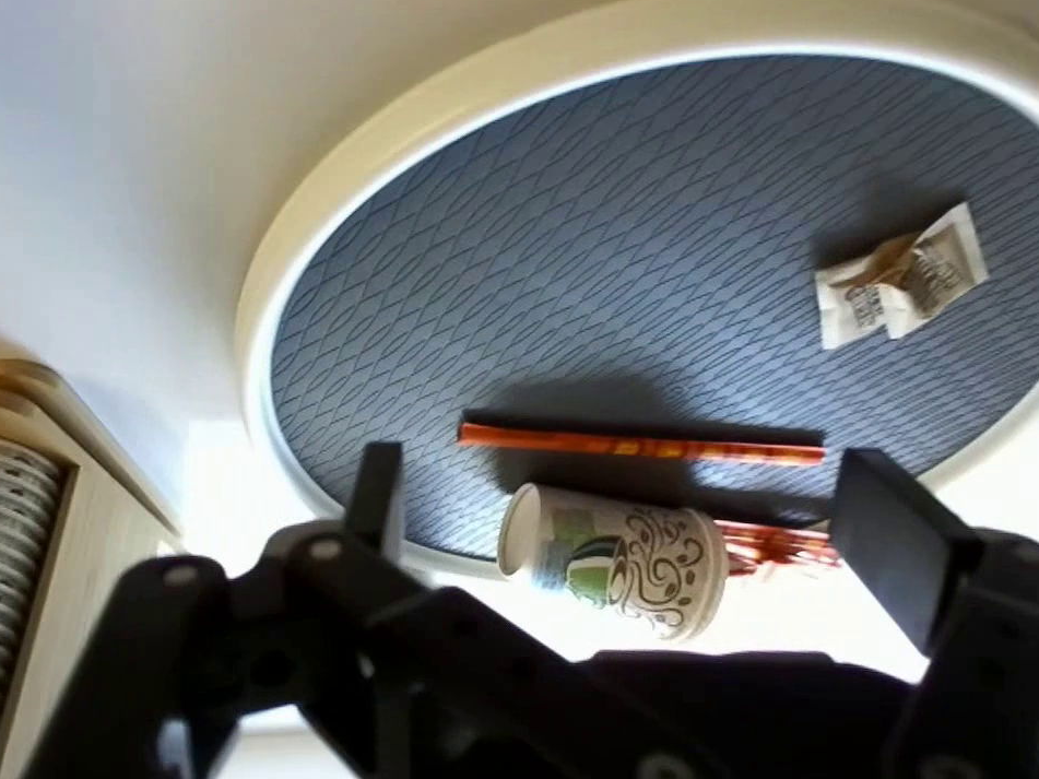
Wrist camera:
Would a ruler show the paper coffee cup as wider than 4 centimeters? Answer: Yes
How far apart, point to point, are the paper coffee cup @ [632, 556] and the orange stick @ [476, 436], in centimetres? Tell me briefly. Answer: roughly 11.9 centimeters
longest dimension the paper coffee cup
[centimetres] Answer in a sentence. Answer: I make the paper coffee cup about 13.9 centimeters.
